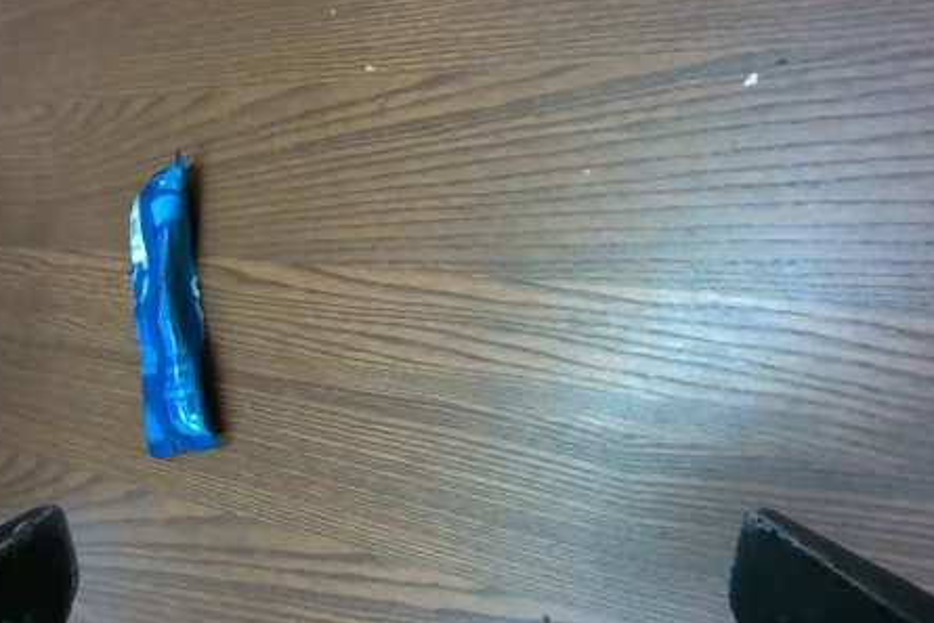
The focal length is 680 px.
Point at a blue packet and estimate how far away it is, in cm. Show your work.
Position in the image: (164, 275)
Endpoints: (152, 178), (182, 451)
Size in pixels = sqrt((182 - 152)**2 + (451 - 178)**2) = 275 px
True size ~ 18.5 cm
Depth = focal length * true size / size in pixels = 680 * 18.5 / 275 = 45.7 cm
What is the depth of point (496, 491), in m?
0.361
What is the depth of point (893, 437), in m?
0.288
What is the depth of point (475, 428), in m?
0.370
